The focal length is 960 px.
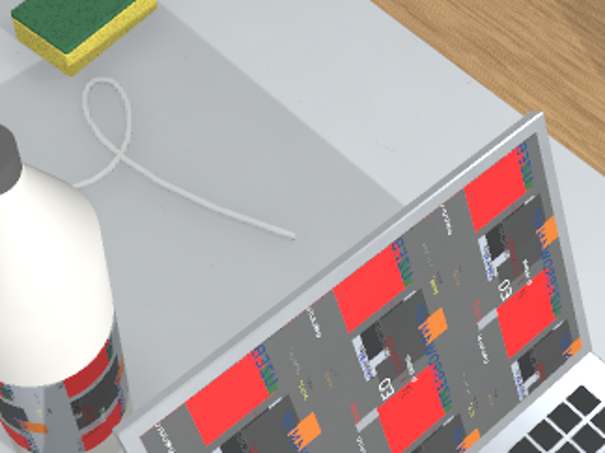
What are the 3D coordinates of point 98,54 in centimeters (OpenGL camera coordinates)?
(-18.0, 15.2, -82.8)

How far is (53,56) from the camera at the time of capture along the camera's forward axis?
80.9 cm

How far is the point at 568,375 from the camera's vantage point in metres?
0.69

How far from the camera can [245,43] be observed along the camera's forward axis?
851 millimetres

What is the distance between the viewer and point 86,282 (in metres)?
0.46

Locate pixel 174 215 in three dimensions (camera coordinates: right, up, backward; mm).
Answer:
(-100, 9, -750)

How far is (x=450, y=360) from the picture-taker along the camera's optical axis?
614 millimetres

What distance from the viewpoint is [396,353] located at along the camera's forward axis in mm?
581

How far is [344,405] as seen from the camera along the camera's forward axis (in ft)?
1.86

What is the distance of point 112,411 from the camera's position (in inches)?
23.27

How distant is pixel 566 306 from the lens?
67.2 cm
